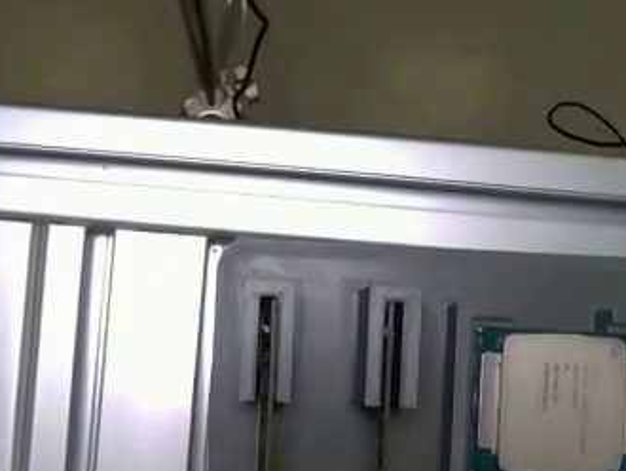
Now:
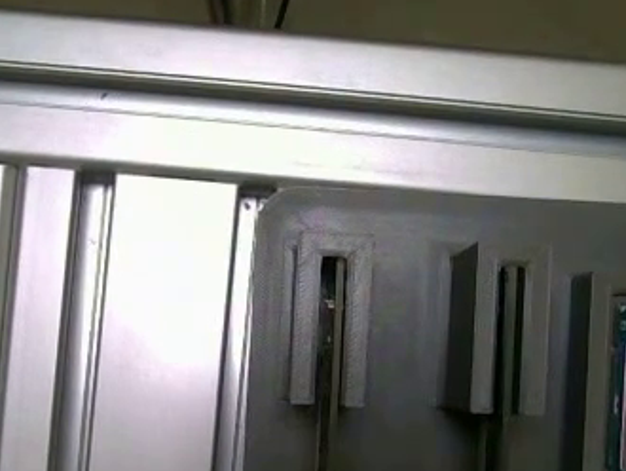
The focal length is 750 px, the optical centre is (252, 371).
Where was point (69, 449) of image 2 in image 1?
[81, 435]
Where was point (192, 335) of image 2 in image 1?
[171, 350]
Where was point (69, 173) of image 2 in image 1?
[80, 229]
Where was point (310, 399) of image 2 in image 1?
[252, 397]
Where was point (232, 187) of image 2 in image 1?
[202, 237]
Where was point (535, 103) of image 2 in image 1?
[424, 176]
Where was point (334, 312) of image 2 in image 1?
[270, 335]
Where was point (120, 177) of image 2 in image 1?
[118, 231]
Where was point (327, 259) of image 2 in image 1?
[263, 297]
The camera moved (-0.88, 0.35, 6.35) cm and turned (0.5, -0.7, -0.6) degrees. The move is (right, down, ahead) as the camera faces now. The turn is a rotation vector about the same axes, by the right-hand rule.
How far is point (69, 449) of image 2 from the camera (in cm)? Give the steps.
Same point in image 1: (81, 435)
Lens distortion: small
Without the rotation = (81, 435) rotated by (-0.5, 0.7, 0.6) degrees = (90, 440)
Disparity in x = 90 − 69 = 21 px
Pixels from centre = 90 − 252 = -162 px
Depth = (focal length × move right − pixels from centre × move ahead) / disparity = (750 × (-0.88) − (-162) × 6.35) / 21 = (-660 − (-1028.7)) / 21 = 368.7 / 21 = 17.6 cm
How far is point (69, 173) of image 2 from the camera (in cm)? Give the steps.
Same point in image 1: (80, 229)
Lens distortion: small
Without the rotation = (80, 229) rotated by (-0.5, 0.7, 0.6) degrees = (91, 234)
Disparity in y = 234 − 173 = 61 px
Pixels from centre = 234 − 371 = -137 px
Depth = (focal length × move down − pixels from centre × move ahead) / disparity = (750 × 0.35 − (-137) × 6.35) / 61 = (262.5 − (-869.95)) / 61 = 1132.45 / 61 = 18.6 cm
